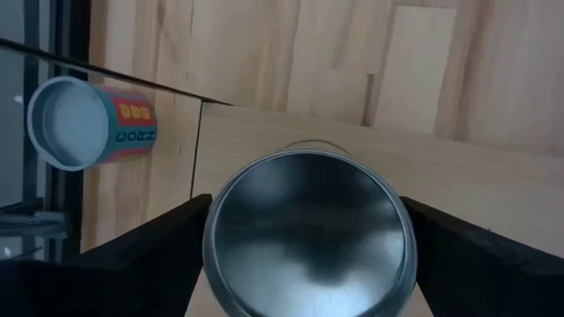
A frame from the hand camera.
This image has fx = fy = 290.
(1) What does the teal-and-red can measure across? Use centimeters.
Solution: 5.9 cm.
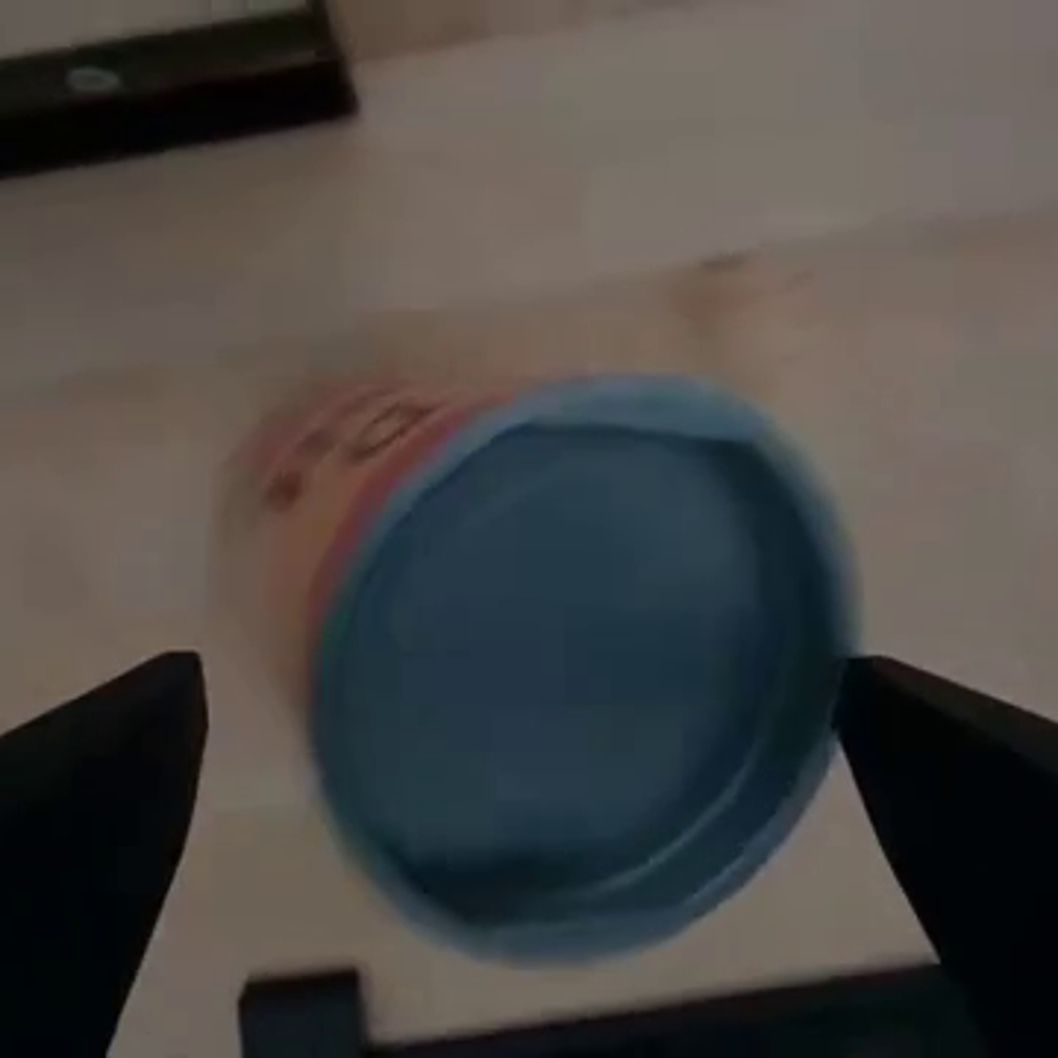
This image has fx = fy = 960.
(2) What does the can measure across? Use centimeters.
Solution: 6.4 cm.
